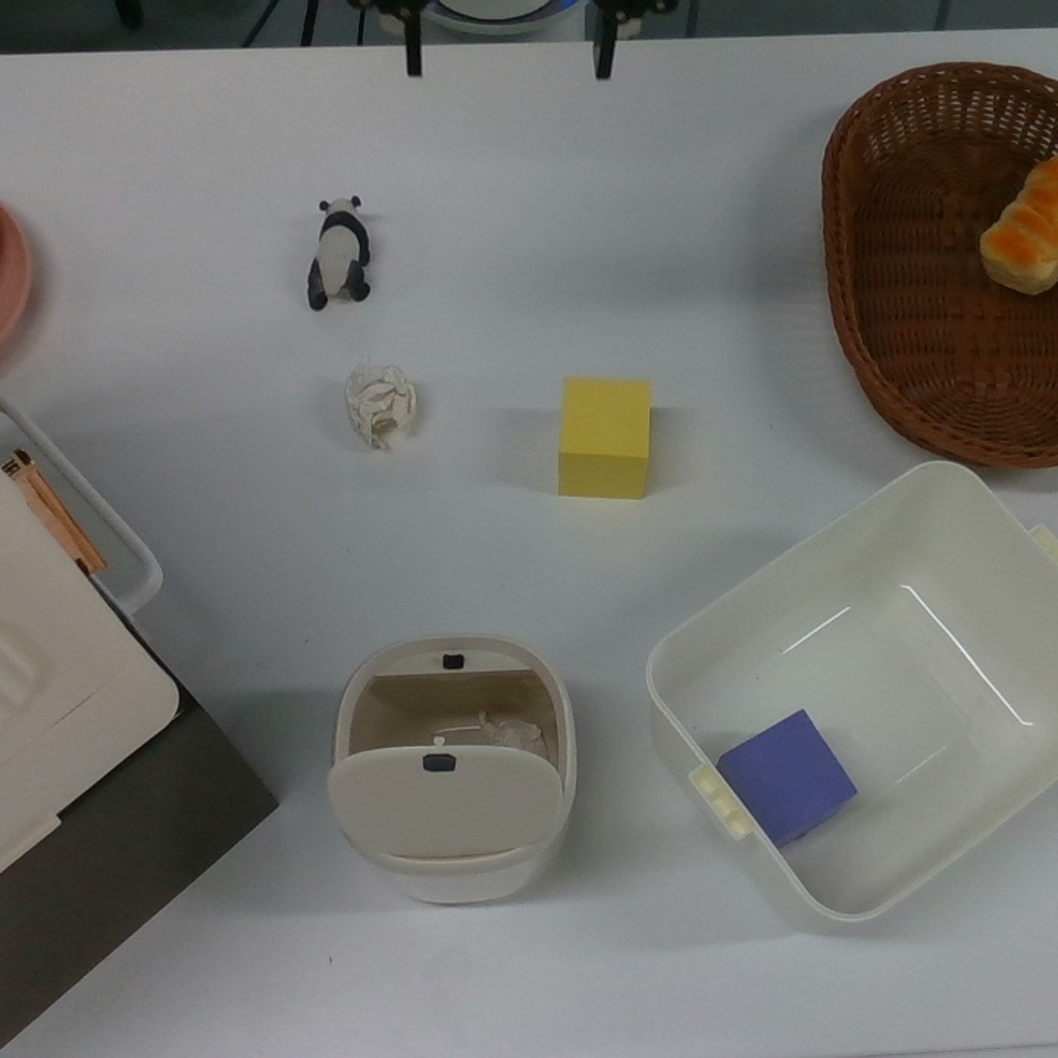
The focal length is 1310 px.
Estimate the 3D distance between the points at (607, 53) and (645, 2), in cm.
3.6
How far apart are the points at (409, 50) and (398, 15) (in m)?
0.023
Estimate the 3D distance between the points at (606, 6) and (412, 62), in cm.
9.8
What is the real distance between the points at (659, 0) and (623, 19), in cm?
1.9
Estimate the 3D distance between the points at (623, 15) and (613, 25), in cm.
0.8
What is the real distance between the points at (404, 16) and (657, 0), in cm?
11.7
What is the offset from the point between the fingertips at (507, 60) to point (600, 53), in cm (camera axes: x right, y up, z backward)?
4.6, -0.2, 1.5
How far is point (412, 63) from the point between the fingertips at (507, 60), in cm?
4.8
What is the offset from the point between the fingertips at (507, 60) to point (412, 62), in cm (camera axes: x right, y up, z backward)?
-4.5, -0.7, 1.7
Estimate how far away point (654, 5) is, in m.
0.606
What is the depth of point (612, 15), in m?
0.612
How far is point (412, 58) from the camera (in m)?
0.629
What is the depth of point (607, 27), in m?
0.619
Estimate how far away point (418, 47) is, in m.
0.623
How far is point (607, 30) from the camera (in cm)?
62.1
